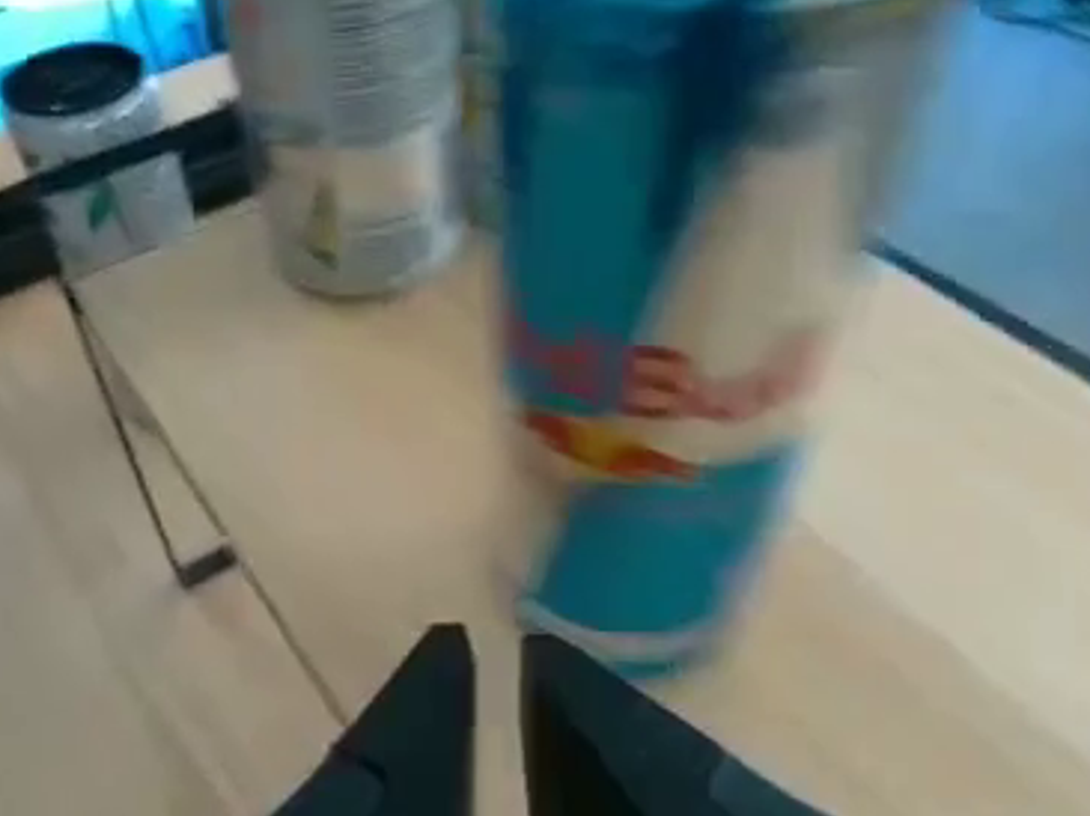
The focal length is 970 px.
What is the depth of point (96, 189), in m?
0.359
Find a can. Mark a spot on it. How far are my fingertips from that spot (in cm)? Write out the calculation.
Where the fingertips would meet: pixel (521, 663), depth ~ 10.9 cm
Can: pixel (343, 28), depth ~ 21.1 cm
Forward = object depth - fingertip depth = 21.1 - 10.9 = 10.2 cm
Right of the fingertips ~ -2.9 cm
Down from the fingertips ~ -12.2 cm
Total distance = sqrt(forward**2 + right**2 + down**2) = sqrt(10.2**2 + (-2.9)**2 + (-12.2)**2) = 16.2 cm
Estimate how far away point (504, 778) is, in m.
0.178
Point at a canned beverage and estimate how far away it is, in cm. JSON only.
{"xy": [689, 81], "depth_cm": 10.0}
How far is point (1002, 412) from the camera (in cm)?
23.1
